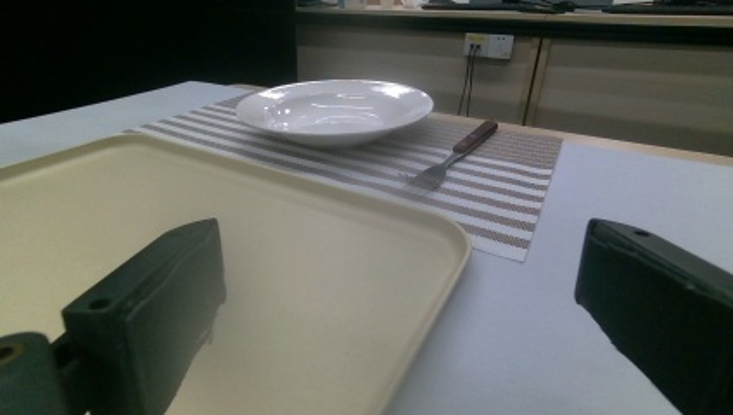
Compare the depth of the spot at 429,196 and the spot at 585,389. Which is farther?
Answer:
spot at 429,196
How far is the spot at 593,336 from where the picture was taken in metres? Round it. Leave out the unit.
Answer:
0.18
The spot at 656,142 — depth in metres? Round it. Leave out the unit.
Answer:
1.28
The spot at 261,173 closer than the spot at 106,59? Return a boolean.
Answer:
true
